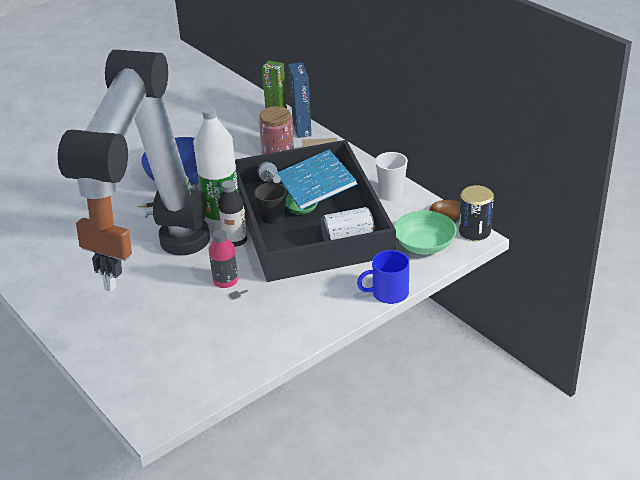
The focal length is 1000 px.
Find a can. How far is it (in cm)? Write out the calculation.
Position in the image: (347, 224)
Edge pixels: (321, 228), (372, 218)
Size in the image = sqrt((372 - 321)^2 + (228 - 218)^2) = 52 px
Actual size ≈ 11.8 cm
Depth = focal length * actual size / size in the image = 1000 * 11.8 / 52 = 226.9 cm
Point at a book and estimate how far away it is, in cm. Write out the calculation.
Position in the image: (316, 179)
Edge pixels: (288, 191), (343, 166)
Size in the image = sqrt((343 - 288)^2 + (191 - 166)^2) = 60 px
Actual size ≈ 14.2 cm
Depth = focal length * actual size / size in the image = 1000 * 14.2 / 60 = 236.7 cm
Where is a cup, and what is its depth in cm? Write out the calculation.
Position in the image: (271, 201)
Edge pixels: (268, 183), (279, 221)
Size in the image = sqrt((279 - 268)^2 + (221 - 183)^2) = 40 px
Actual size ≈ 9.6 cm
Depth = focal length * actual size / size in the image = 1000 * 9.6 / 40 = 240.0 cm
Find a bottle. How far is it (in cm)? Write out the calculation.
Position in the image: (213, 163)
Edge pixels: (197, 171), (235, 166)
Size in the image = sqrt((235 - 197)^2 + (171 - 166)^2) = 38 px
Actual size ≈ 8.6 cm
Depth = focal length * actual size / size in the image = 1000 * 8.6 / 38 = 226.3 cm
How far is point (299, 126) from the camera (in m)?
2.670
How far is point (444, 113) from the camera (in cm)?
282.0
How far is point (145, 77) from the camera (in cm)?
192.4
